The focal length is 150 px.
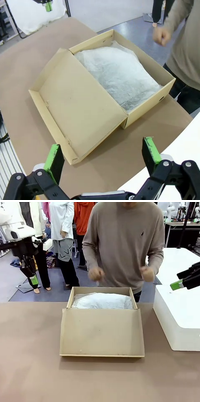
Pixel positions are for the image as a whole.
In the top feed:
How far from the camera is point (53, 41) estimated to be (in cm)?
75.8

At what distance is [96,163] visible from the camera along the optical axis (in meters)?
0.44

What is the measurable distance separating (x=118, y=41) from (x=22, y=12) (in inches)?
90.52

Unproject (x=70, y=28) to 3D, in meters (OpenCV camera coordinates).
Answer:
(-0.177, -0.420, 0.809)

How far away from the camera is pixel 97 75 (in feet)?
1.68

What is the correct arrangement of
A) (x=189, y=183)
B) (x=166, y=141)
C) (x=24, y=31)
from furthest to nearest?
(x=24, y=31)
(x=166, y=141)
(x=189, y=183)

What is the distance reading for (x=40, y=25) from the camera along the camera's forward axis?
242.5 cm

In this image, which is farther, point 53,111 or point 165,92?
point 53,111

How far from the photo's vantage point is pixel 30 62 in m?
0.69

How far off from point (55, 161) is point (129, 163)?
372mm

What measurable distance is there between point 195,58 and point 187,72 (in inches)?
3.71

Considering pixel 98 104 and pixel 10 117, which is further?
pixel 10 117

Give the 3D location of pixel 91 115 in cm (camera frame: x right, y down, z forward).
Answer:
(-2.4, 4.5, 43.4)

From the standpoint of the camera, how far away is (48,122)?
0.49 metres

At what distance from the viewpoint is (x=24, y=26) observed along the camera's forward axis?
87.67 inches

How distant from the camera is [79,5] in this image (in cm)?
279.7

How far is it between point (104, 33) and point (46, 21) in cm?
246.1
